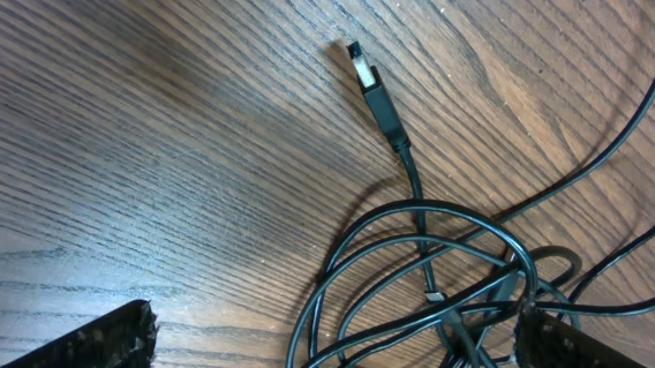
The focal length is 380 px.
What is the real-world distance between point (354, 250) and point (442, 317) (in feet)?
0.219

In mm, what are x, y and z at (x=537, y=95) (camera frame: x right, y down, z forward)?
(101, -42, 175)

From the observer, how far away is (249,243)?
0.553 feet

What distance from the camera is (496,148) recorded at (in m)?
0.181

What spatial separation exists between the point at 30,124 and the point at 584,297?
0.322m

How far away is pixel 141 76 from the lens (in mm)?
132

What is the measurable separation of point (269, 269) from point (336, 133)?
0.071m

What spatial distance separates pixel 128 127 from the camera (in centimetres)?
13.7

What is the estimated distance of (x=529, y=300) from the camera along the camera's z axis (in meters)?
0.198

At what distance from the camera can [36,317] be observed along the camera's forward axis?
15.7 cm

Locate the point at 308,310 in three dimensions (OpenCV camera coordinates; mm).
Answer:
(-9, 64, 188)

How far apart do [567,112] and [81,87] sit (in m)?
0.211

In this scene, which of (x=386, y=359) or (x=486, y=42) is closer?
(x=486, y=42)

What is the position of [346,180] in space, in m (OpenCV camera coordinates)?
(0.009, -0.001, 0.168)

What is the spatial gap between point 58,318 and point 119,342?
0.108 meters

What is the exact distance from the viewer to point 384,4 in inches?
5.58

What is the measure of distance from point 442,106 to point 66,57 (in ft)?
0.464

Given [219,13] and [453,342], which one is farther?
[453,342]

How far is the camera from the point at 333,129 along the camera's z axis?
0.514ft

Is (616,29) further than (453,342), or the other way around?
(453,342)

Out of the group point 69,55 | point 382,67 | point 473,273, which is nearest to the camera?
point 69,55

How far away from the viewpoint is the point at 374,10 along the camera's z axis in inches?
5.58

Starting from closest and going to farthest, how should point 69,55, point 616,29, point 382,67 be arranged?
1. point 69,55
2. point 382,67
3. point 616,29
